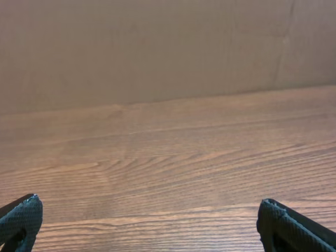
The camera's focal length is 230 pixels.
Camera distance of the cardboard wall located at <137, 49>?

The z-distance from the camera to the cardboard wall located at <137, 49> is 538 millimeters.

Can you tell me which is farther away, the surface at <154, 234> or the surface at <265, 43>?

Comparing the surface at <154, 234> with the surface at <265, 43>, the object at greater depth is the surface at <265, 43>.

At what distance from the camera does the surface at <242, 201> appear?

The surface at <242, 201> lies at roughly 310 millimeters from the camera.

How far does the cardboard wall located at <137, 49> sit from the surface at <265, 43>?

The segment joining the surface at <265, 43> and the cardboard wall located at <137, 49> has a length of 318 millimeters.

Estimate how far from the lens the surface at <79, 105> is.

The distance between the camera and the surface at <79, 105> comes out to 598 millimeters.

